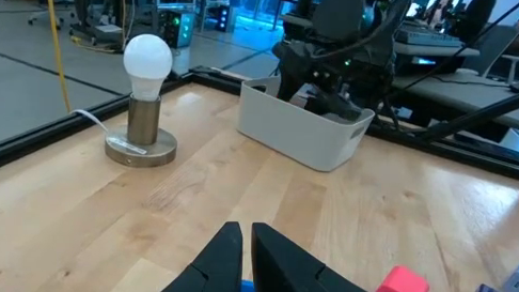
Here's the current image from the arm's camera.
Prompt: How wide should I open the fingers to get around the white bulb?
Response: ~2 inches.

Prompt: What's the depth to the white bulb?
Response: ~16 inches.

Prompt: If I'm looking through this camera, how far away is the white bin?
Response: ~20 inches.

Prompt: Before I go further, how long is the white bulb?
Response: ~3 inches.

